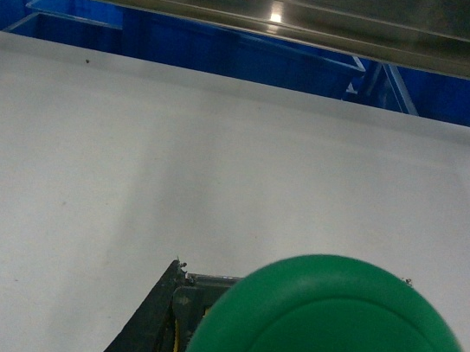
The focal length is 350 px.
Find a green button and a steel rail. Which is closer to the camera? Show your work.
Green button: pixel (330, 334), depth ≈ 5.8 cm
Steel rail: pixel (320, 14), depth ≈ 31.6 cm
Comparison: 5.8 < 31.6
Answer: green button
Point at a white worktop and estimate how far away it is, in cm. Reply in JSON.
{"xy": [105, 154], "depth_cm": 31.7}
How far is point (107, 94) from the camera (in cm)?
36.7
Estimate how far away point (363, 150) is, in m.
0.37
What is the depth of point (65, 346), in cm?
21.7
